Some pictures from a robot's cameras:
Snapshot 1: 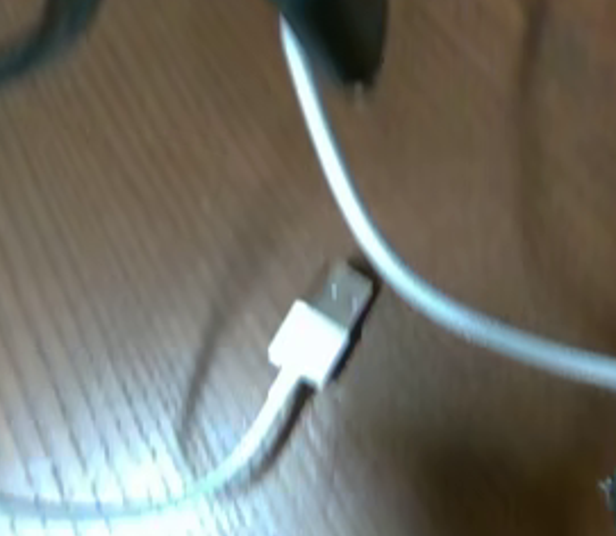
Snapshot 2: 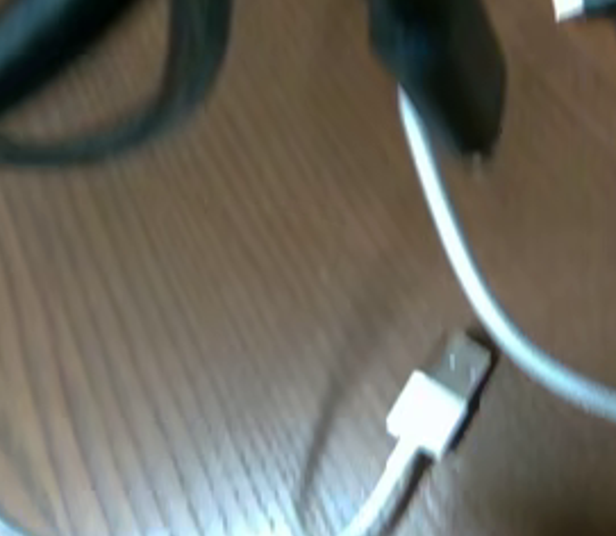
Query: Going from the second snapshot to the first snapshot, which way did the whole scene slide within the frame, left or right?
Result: Left.
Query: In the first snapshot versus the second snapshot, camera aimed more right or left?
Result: Right.
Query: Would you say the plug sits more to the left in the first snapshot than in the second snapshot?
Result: Yes.
